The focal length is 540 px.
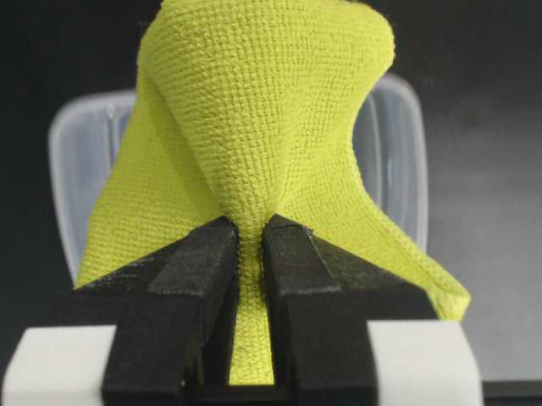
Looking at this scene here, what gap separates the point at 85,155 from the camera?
13.95 inches

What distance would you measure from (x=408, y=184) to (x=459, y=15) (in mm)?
109

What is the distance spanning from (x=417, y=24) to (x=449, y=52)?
26 millimetres

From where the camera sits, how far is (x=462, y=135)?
1.130 ft

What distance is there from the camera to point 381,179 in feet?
1.157

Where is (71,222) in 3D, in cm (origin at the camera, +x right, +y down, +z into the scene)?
(-12.7, 1.5, 36.0)

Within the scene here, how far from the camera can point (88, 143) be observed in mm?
353

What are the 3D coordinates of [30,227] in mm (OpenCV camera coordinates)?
(-158, 20, 370)

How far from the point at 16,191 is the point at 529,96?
341mm

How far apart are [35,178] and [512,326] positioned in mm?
340

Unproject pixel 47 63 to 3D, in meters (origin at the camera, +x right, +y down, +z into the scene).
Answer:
(-0.138, -0.088, 0.347)

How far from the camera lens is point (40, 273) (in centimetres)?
37.7

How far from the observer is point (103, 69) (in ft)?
1.134

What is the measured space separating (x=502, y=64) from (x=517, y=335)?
183 mm

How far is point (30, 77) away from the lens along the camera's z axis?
13.75 inches

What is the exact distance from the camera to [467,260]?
36.0 cm

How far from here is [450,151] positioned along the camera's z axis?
0.346 m

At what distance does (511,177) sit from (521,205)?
2.1cm
